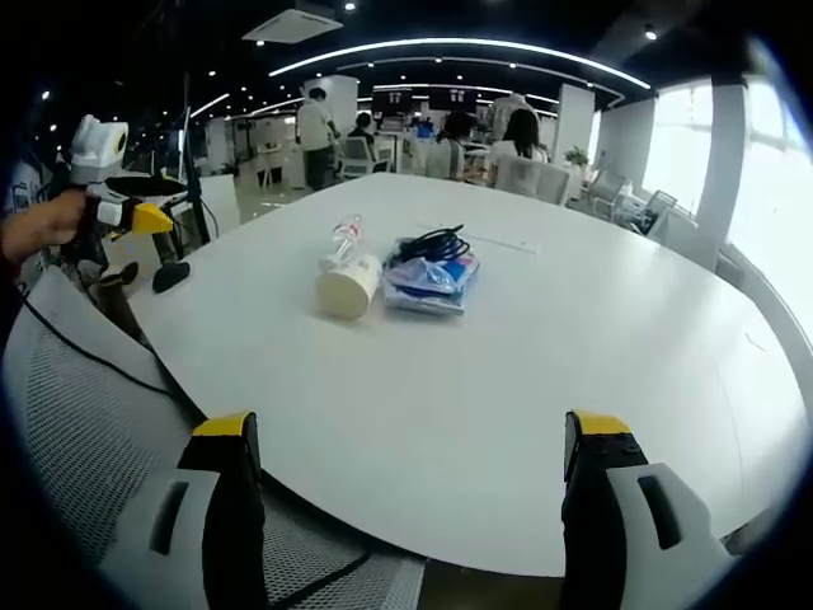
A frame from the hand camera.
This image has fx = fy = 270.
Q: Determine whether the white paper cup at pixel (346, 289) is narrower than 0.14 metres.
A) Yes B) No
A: A
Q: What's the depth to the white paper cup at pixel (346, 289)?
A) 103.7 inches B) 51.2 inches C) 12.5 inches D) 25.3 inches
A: C
